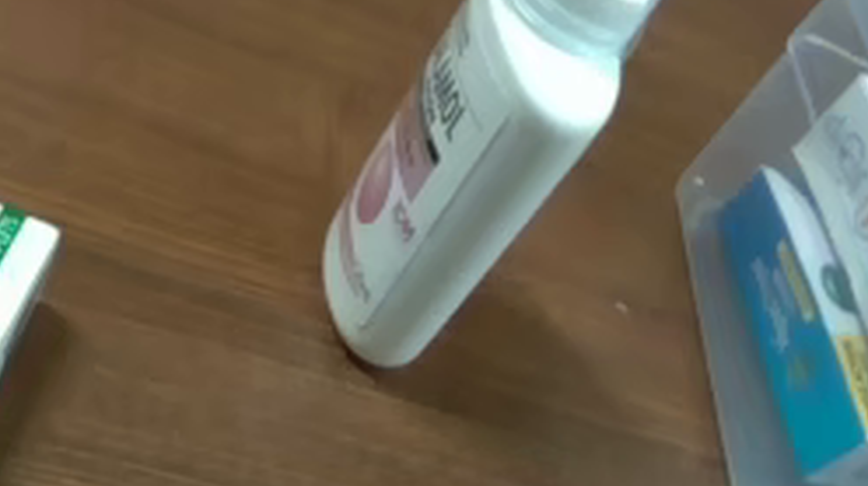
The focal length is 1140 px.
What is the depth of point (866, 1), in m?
0.33
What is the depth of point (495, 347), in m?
0.33
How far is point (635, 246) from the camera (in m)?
0.39
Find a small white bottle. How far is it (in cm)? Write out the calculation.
Position in the image: (505, 110)
Edges: (448, 33), (600, 126)
Span in the image = sqrt((600 - 448)^2 + (126 - 33)^2) = 178 px
True span ≈ 3.9 cm
Depth = focal length * true span / span in the image = 1140 * 3.9 / 178 = 25.0 cm
